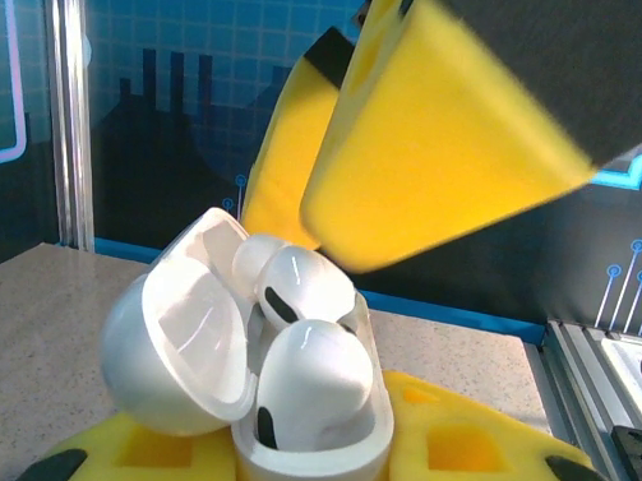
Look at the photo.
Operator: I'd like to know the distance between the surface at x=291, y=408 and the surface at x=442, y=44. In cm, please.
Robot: 5.3 centimeters
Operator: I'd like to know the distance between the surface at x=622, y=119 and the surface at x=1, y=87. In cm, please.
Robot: 73.7 centimeters
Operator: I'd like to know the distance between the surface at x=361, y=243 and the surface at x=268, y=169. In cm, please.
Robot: 7.2 centimeters
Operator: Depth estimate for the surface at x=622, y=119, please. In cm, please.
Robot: 6.9 centimeters
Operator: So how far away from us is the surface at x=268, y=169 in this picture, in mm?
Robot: 142 millimeters
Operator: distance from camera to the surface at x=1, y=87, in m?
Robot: 0.618 meters
